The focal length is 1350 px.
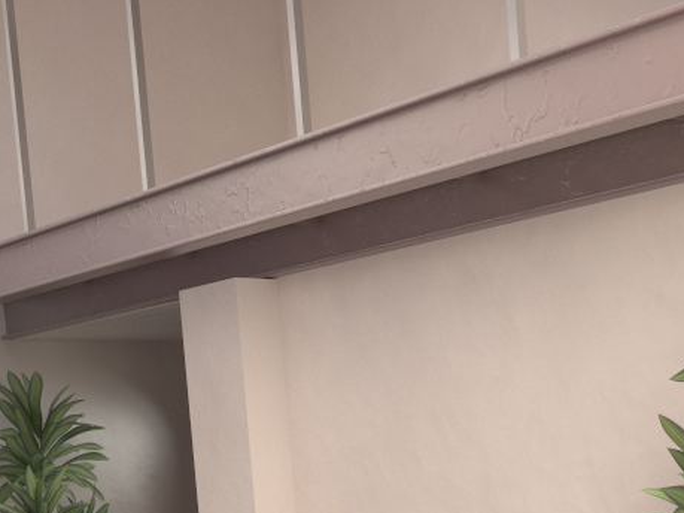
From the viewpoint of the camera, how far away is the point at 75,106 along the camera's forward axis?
25.1ft

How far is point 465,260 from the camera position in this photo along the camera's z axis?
4.54 m

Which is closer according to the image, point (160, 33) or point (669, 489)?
point (669, 489)

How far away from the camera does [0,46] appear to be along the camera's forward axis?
24.5 ft

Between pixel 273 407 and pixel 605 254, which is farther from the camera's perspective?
pixel 273 407

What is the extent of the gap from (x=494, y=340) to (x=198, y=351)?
4.86ft

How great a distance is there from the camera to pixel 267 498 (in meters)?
5.19

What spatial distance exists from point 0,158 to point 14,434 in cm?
140

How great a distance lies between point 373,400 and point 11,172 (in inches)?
124

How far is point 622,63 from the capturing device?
3120 mm

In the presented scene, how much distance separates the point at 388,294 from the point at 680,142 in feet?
4.46

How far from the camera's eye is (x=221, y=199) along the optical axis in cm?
439

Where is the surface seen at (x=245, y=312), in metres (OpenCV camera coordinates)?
(-0.36, 0.22, 5.27)

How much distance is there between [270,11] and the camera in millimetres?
8536

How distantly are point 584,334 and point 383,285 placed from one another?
3.19 feet

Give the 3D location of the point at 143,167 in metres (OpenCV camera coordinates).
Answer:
(-0.64, -0.27, 4.75)

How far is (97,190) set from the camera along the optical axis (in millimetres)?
7639

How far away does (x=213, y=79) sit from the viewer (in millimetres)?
8213

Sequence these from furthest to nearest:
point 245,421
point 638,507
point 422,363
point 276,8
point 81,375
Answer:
point 276,8 > point 81,375 > point 245,421 > point 422,363 > point 638,507

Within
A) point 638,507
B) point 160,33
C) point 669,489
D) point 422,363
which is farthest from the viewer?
point 160,33

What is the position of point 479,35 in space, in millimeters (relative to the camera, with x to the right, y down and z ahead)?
(707, -1095, 7195)

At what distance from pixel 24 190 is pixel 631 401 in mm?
2579

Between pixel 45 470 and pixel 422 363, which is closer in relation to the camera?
pixel 422 363
